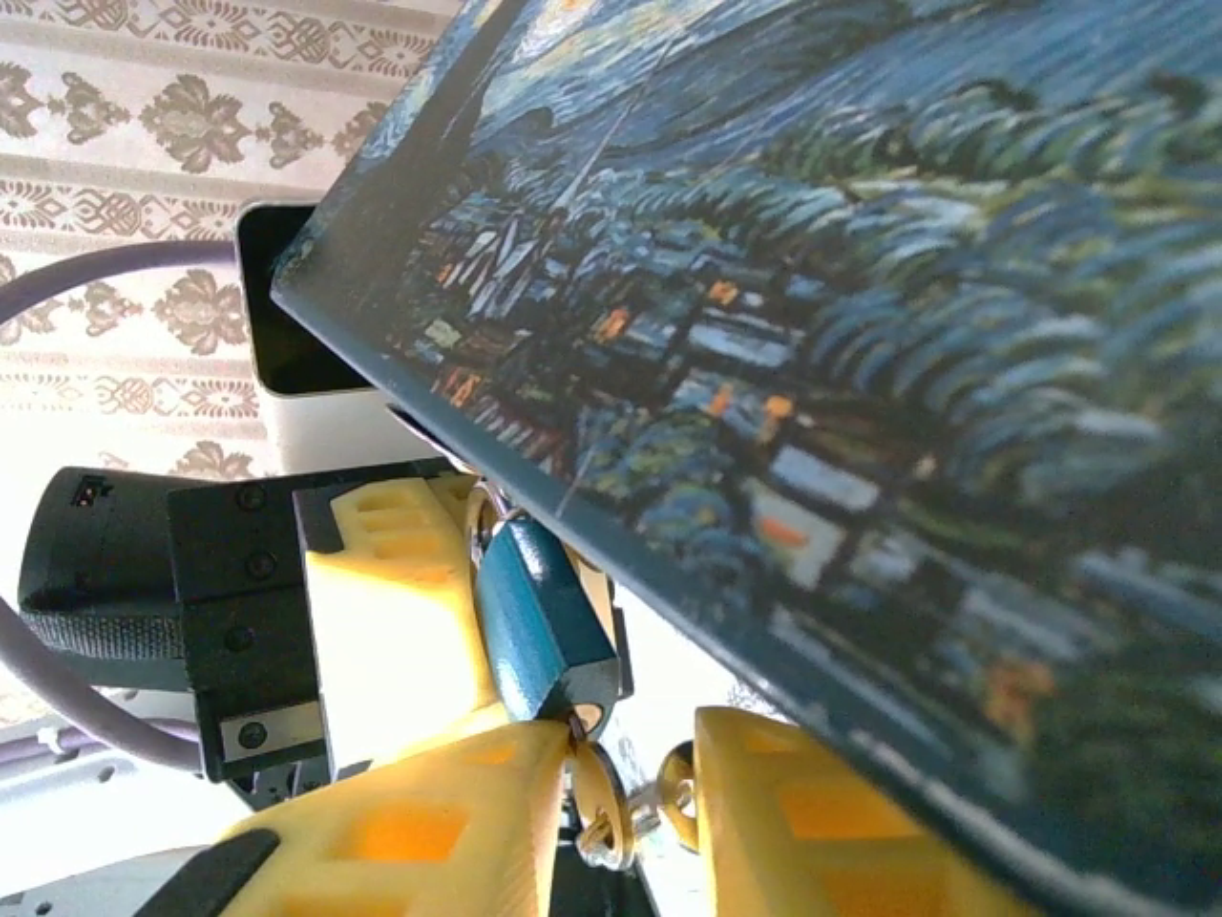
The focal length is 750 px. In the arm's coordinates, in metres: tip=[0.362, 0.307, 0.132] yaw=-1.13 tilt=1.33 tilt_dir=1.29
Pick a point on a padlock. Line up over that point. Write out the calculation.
Padlock: at (545, 621)
Going straight down, the gripper lands at: (623, 740)
Offset right in the picture ≈ 0.002 m
Offset up in the picture ≈ 0.014 m
Picture right, in the arm's axes = (cos(yaw), sin(yaw)) = (cos(-1.13), sin(-1.13)) = (0.427, -0.904)
Picture up, in the arm's axes = (-sin(yaw), cos(yaw)) = (0.904, 0.427)
Move = offset right * picture right + offset up * picture up = 0.002 * (0.427, -0.904) + 0.014 * (0.904, 0.427) = (0.014, 0.004) m
Target = tip + move = (0.362, 0.307) + (0.014, 0.004) = (0.376, 0.311) m
Distance to move = sqrt(0.014^2 + 0.004^2) = 0.015 m
Lined up to begin with (within 0.02 m)? 0.015 < 0.02, so yes
